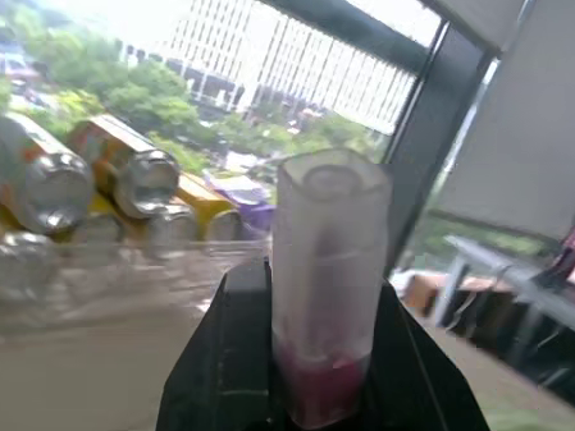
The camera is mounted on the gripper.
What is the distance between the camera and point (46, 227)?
It's roughly 34.3 centimetres from the lens.
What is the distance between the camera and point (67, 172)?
It's roughly 34.6 centimetres from the lens.
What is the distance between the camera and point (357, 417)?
It's roughly 6.4 centimetres from the lens.
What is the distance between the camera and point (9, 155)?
It's roughly 35.3 centimetres from the lens.
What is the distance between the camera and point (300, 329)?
It's roughly 6.1 centimetres from the lens.
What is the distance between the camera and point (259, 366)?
It's roughly 6.1 centimetres from the lens.
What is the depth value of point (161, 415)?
Point (161, 415) sits about 5.9 centimetres away.
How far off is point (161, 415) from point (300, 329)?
Somewhere around 1.9 centimetres.
